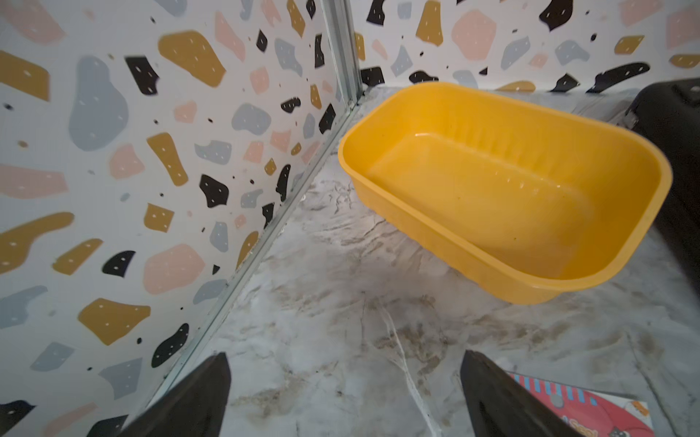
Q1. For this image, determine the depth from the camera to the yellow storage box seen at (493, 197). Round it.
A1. 26 centimeters

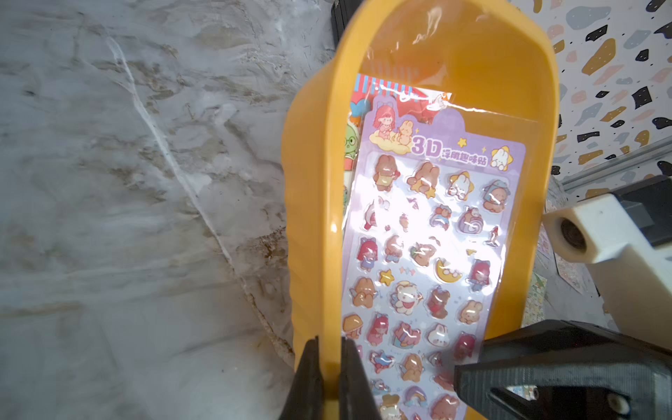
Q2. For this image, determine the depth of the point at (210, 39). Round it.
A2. 24 centimeters

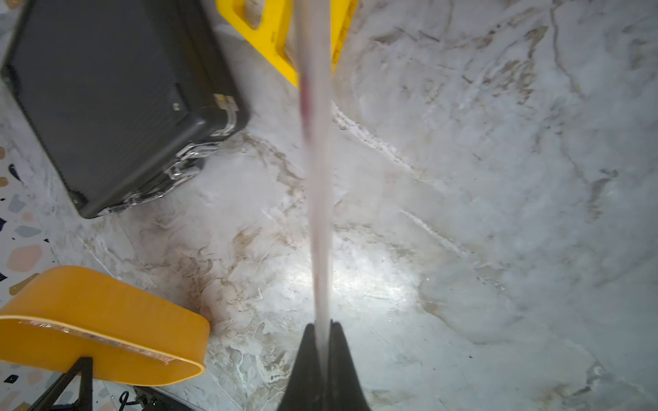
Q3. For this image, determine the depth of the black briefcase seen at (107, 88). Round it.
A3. 23 centimeters

